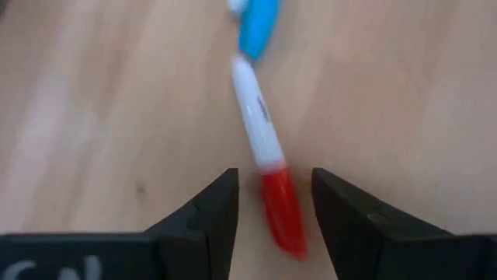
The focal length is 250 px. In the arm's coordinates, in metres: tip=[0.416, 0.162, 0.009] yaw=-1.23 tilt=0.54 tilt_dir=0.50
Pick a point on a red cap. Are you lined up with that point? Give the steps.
Red cap: pixel (284, 210)
Going straight down, the gripper lands at: (270, 182)
Offset right in the picture ≈ 0.005 m
Offset up in the picture ≈ -0.011 m
Picture right, in the arm's axes = (cos(yaw), sin(yaw)) = (cos(-1.23), sin(-1.23)) = (0.334, -0.942)
Picture up, in the arm's axes = (-sin(yaw), cos(yaw)) = (0.942, 0.334)
Move = offset right × picture right + offset up × picture up = 0.005 × (0.334, -0.942) + (-0.011) × (0.942, 0.334) = (-0.009, -0.008) m
New position = tip + move = (0.416, 0.162) + (-0.009, -0.008) = (0.407, 0.154) m
Length of the move = √((-0.009)² + (-0.008)²) = 0.012 m
Lined up (within 0.02 m)? 0.012 < 0.02, so yes
